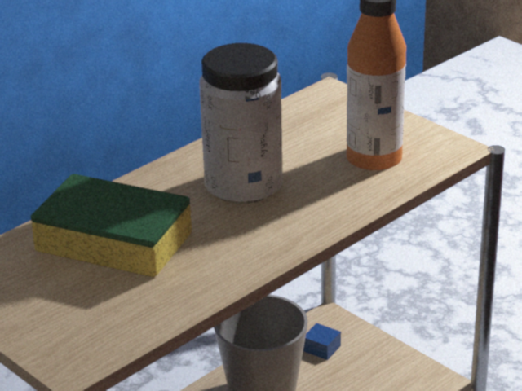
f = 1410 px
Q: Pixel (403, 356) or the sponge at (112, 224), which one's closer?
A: Between pixel (403, 356) and the sponge at (112, 224), the nearer to the camera turns out to be the sponge at (112, 224).
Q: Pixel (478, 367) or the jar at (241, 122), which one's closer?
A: Between pixel (478, 367) and the jar at (241, 122), the nearer to the camera turns out to be the jar at (241, 122).
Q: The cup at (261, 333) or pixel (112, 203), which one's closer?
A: Between the cup at (261, 333) and pixel (112, 203), the nearer to the camera turns out to be pixel (112, 203).
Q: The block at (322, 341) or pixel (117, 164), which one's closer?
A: Between the block at (322, 341) and pixel (117, 164), the nearer to the camera turns out to be the block at (322, 341).
